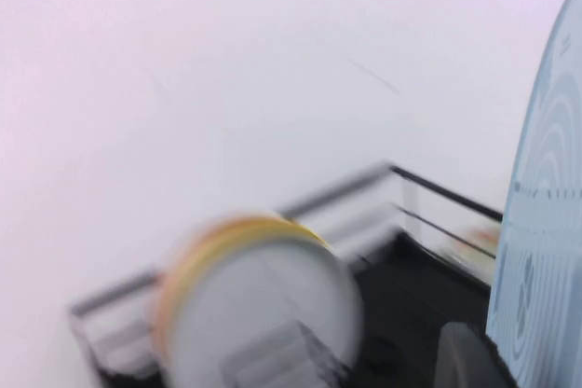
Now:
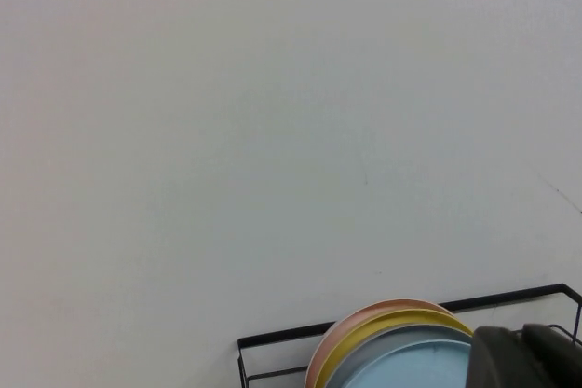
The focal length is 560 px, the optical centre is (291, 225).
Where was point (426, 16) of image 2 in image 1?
out of view
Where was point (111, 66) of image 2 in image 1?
out of view
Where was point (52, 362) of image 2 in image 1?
out of view
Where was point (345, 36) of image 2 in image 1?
out of view
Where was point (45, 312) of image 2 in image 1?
out of view
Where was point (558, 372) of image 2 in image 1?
on the gripper
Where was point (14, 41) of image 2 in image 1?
out of view
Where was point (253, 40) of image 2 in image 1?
out of view
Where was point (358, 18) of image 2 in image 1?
out of view
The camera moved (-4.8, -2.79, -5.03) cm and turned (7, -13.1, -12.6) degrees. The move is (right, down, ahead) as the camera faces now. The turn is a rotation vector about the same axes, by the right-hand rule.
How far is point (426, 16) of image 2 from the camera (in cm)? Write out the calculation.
In image 1: out of view, so can't triangulate
Depth ≈ 55.5 cm
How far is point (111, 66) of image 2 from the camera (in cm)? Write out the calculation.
In image 1: out of view, so can't triangulate
Depth ≈ 51.8 cm
